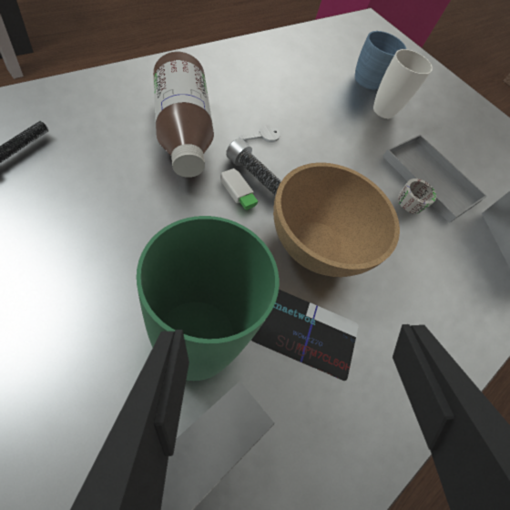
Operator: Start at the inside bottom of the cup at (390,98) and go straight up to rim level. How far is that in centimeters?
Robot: Approximately 7cm.
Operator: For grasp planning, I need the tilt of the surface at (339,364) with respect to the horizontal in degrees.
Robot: Approximately 0°.
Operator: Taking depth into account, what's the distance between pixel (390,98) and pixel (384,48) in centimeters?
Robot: Approximately 11cm.
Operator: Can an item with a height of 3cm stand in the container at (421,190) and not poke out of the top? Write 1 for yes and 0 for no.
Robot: 0
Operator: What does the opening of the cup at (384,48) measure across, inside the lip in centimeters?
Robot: Approximately 5cm.
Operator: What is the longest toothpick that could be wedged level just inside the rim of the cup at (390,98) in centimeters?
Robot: Approximately 5cm.
